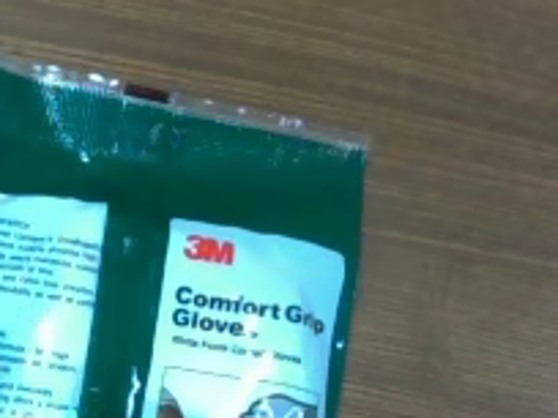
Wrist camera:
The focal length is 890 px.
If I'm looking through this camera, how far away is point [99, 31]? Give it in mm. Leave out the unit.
299

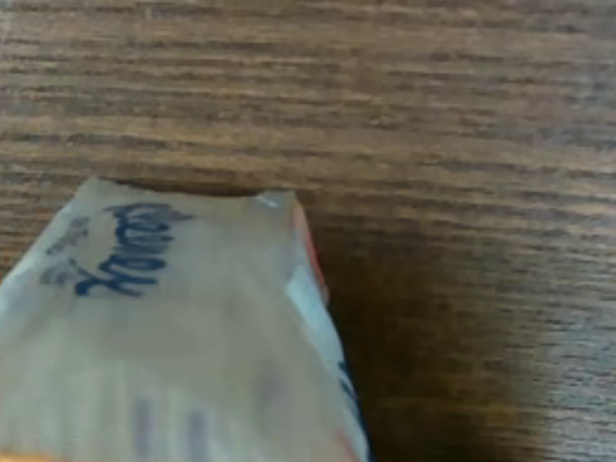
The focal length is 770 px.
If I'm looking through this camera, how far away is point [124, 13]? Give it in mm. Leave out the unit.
79

